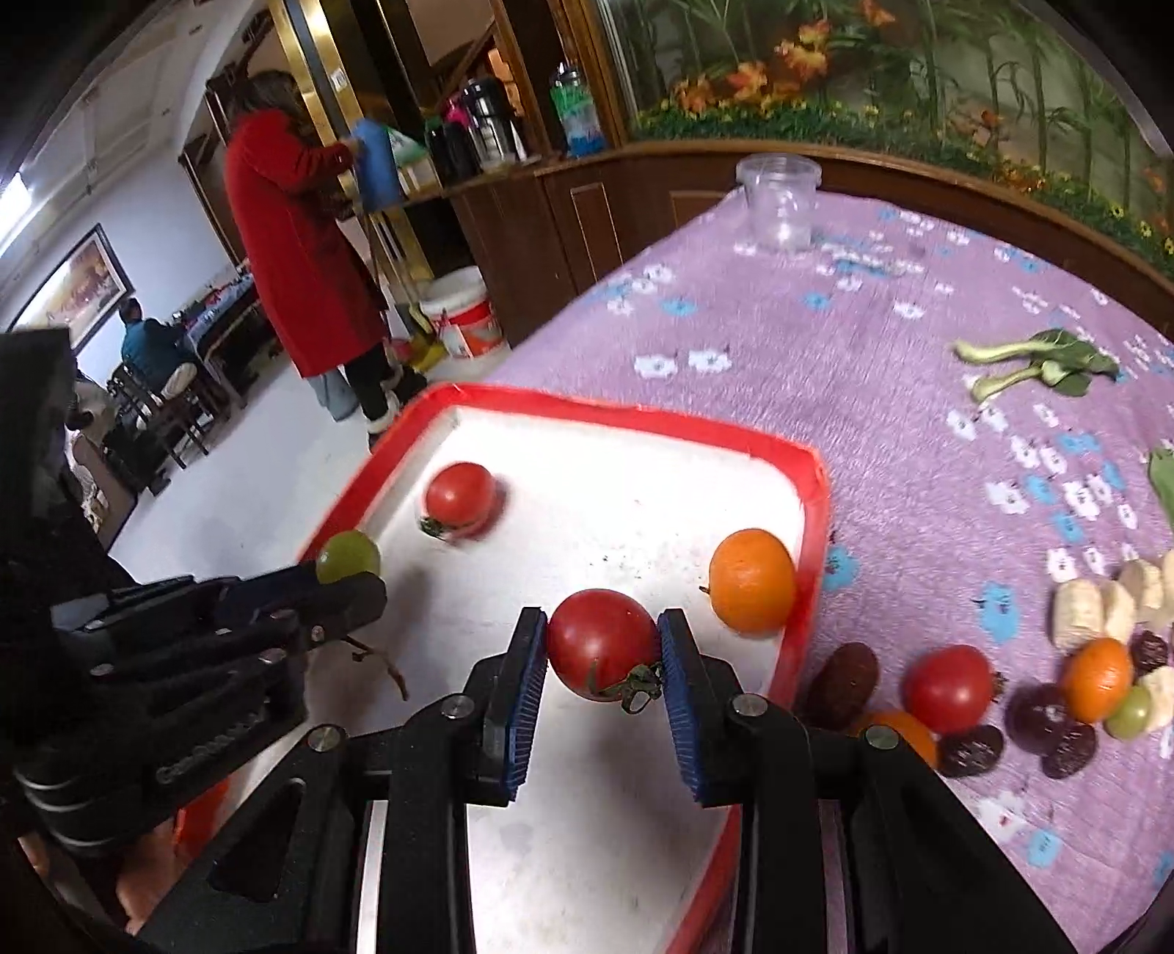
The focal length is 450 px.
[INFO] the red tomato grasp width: 0.031m
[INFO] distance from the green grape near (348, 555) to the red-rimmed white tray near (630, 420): 0.133m
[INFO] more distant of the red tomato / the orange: The red tomato
